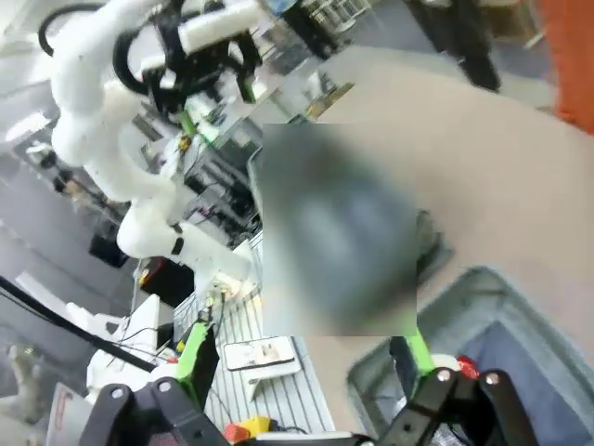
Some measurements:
Estimate the camera's range to the surface at (250, 223).
a) 2394 millimetres
b) 1495 millimetres
=> a) 2394 millimetres
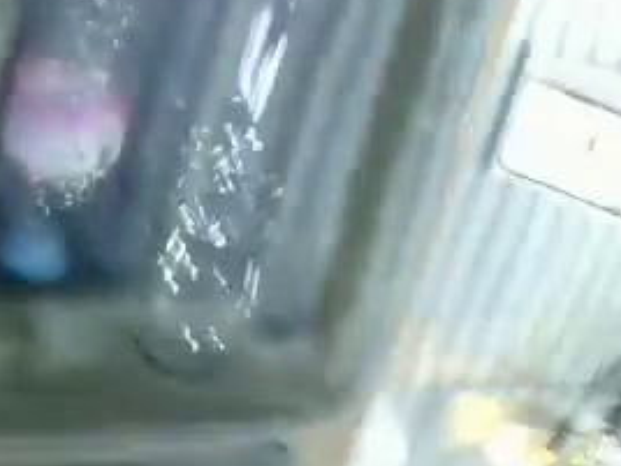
Estimate the camera's range to the surface at (522, 45).
a) 602 millimetres
b) 316 millimetres
=> a) 602 millimetres
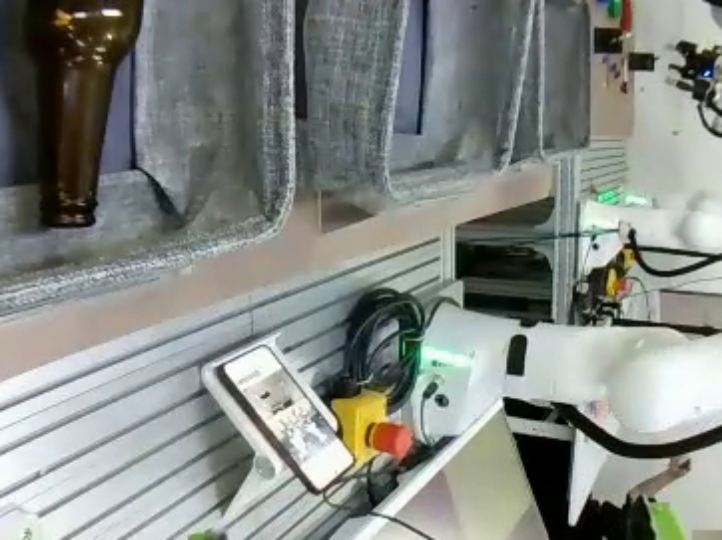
Estimate the camera's range to the surface at (581, 349).
a) 2497 millimetres
b) 583 millimetres
c) 1538 millimetres
d) 947 millimetres
=> d) 947 millimetres
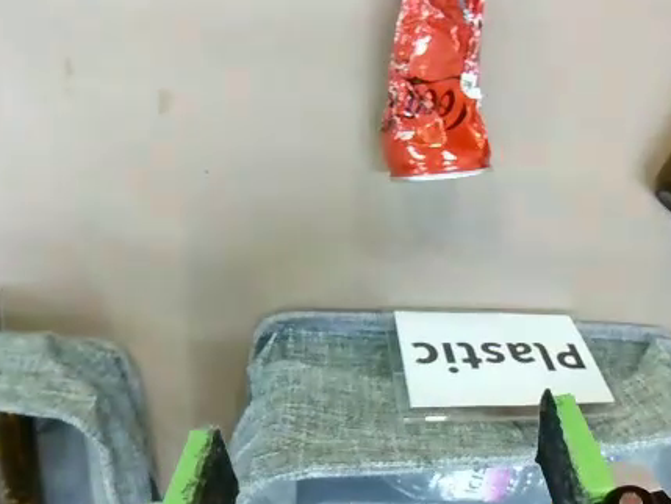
Estimate the camera's range to the surface at (57, 33).
a) 266 millimetres
b) 692 millimetres
c) 429 millimetres
d) 165 millimetres
=> a) 266 millimetres
